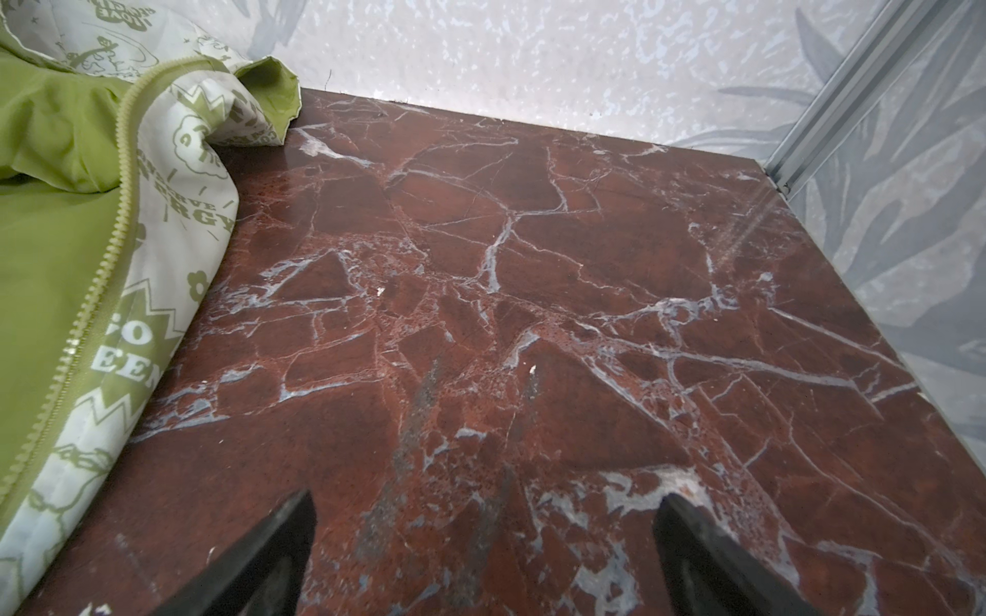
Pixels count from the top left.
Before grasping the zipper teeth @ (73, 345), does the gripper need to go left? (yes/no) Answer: yes
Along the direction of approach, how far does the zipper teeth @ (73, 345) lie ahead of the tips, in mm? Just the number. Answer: 58
